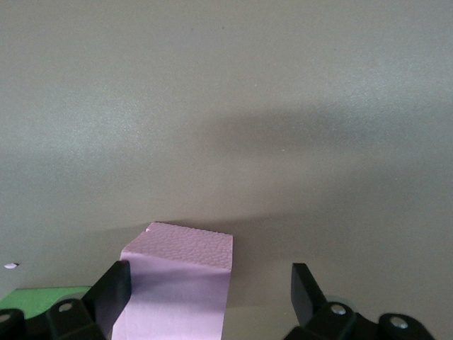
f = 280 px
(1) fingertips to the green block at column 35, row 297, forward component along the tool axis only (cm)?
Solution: Around 2.5 cm.
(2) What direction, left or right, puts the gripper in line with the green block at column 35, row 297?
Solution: Left.
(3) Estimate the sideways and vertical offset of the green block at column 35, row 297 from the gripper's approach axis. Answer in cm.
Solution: Left: 12.7 cm, then down: 2.8 cm.
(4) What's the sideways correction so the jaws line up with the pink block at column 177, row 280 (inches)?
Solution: Left: 0.7 in.
